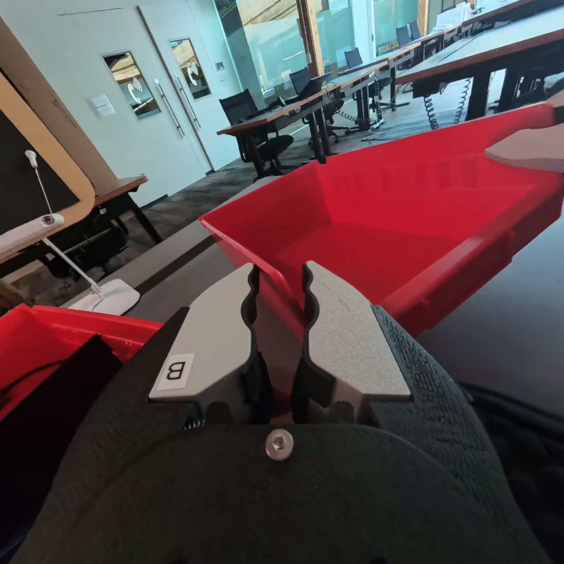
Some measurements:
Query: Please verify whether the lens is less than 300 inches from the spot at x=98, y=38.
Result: Yes.
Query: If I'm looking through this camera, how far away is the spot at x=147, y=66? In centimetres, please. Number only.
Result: 371.6
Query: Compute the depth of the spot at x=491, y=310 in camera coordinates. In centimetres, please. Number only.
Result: 20.9
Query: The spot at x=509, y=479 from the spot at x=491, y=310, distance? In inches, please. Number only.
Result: 5.3
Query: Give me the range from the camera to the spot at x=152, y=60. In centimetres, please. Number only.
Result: 375.0
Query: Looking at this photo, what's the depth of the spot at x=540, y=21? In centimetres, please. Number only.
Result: 118.9
